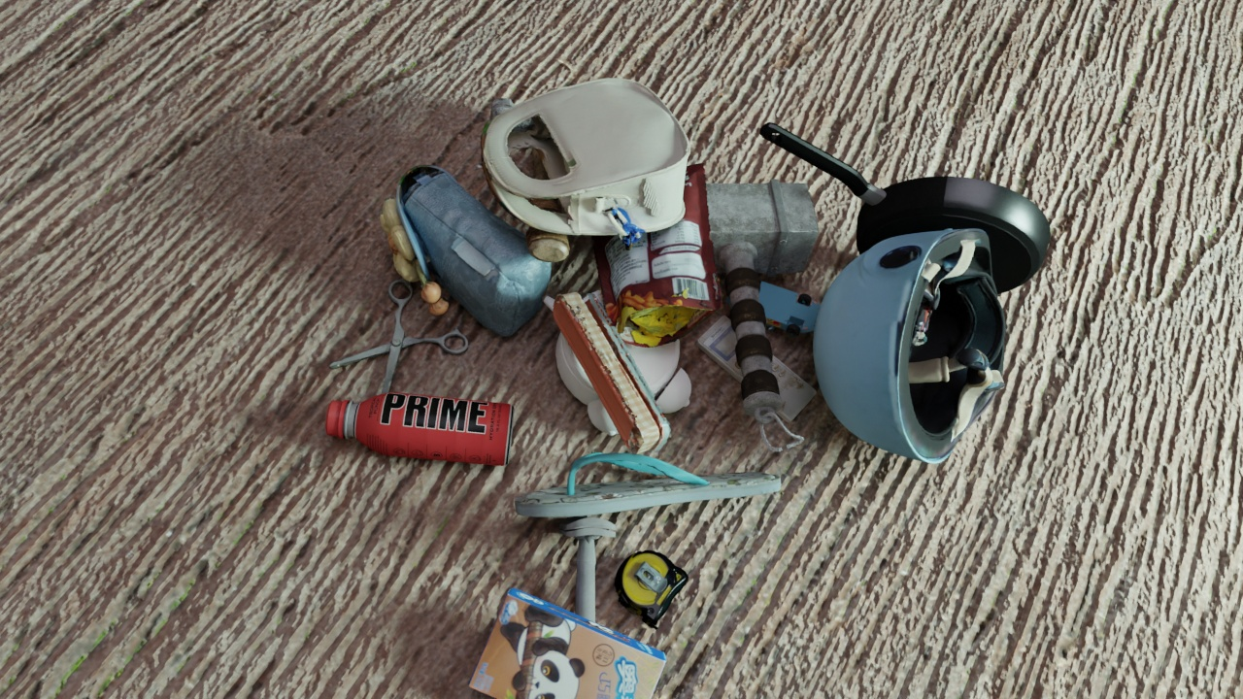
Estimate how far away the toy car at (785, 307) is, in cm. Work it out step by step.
Opposite edges: (759, 296), (817, 316)
Real size across the view ≈ 7.0 cm
Size in pixels = √((817 - 759)² + (316 - 296)²) = 61 px
Focal length ≈ 890 px
Depth = focal length · real size / size in pixels = 890 · 7.0 / 61 = 102.1 cm
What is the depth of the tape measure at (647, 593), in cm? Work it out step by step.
Opposite edges: (664, 554), (628, 608)
Real size across the view ≈ 6.1 cm
Size in pixels = √((664 - 628)² + (608 - 554)²) = 65 px
Depth = focal length · real size / size in pixels = 890 · 6.1 / 65 = 83.5 cm
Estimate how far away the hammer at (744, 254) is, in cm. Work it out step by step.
Opposite edges: (757, 183), (781, 451)
Real size across the view ≈ 28.6 cm
Size in pixels = √((781 - 757)² + (451 - 183)²) = 269 px
Depth = focal length · real size / size in pixels = 890 · 28.6 / 269 = 94.6 cm
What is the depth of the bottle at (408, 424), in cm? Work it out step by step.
Opposite edges: (326, 418), (511, 435)
Real size across the view ≈ 18.1 cm
Size in pixels = √((511 - 326)² + (435 - 418)²) = 186 px
Depth = focal length · real size / size in pixels = 890 · 18.1 / 186 = 86.6 cm
